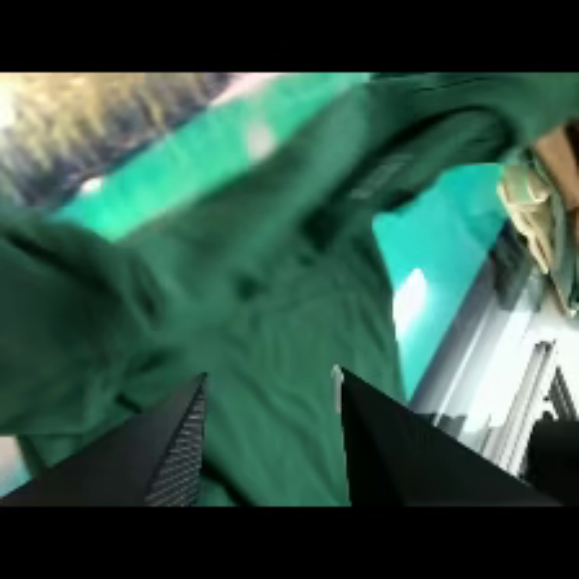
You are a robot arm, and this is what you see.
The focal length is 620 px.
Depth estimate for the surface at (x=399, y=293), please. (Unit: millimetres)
627 millimetres
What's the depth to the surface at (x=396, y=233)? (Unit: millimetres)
632 millimetres
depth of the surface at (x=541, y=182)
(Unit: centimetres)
78.0 centimetres
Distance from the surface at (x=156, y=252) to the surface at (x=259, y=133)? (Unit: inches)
6.2 inches
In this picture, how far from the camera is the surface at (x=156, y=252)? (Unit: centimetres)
39.4 centimetres
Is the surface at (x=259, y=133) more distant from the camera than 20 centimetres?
yep
